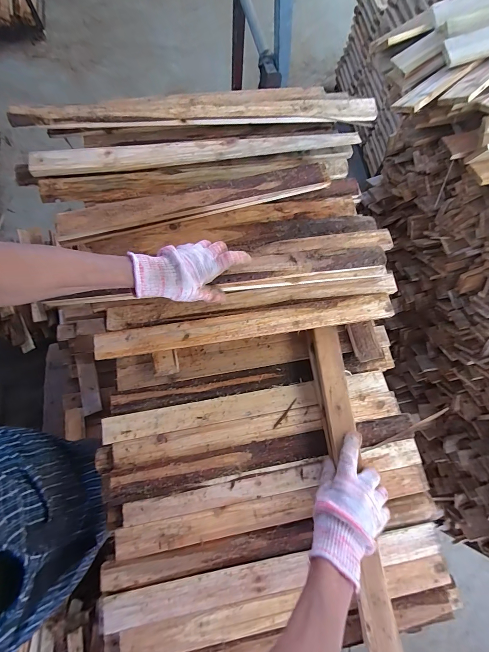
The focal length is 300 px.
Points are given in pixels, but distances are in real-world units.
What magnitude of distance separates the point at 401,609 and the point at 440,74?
1.157m

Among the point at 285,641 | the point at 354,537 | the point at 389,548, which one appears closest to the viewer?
the point at 285,641

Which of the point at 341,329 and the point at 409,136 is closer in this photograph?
the point at 341,329

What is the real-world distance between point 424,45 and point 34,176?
1022mm

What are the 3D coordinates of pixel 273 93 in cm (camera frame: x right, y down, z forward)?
(6.1, -48.3, 61.9)

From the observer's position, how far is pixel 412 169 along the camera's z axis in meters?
1.163

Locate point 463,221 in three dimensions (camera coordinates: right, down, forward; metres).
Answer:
(0.744, -0.354, 1.010)

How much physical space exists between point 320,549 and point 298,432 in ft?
0.533

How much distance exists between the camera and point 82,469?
2.310ft

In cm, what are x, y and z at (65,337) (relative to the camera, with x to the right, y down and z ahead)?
(-81.1, 5.0, 134.7)

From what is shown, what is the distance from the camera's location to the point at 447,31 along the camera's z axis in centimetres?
75.8

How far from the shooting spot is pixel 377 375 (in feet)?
1.793

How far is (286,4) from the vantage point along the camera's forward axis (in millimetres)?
744

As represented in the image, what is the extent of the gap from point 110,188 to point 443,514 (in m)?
1.874

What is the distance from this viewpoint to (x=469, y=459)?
3.823 ft

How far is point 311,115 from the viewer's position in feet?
1.902

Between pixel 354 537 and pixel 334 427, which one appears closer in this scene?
pixel 354 537

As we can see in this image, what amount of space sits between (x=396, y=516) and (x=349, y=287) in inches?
15.04

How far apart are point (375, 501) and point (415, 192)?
120.0 centimetres

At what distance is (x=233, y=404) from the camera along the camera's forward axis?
20.12 inches

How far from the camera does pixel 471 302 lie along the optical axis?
1061 millimetres

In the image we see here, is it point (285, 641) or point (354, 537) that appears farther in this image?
point (354, 537)

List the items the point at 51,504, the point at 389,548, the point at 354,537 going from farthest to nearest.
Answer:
the point at 51,504 → the point at 389,548 → the point at 354,537
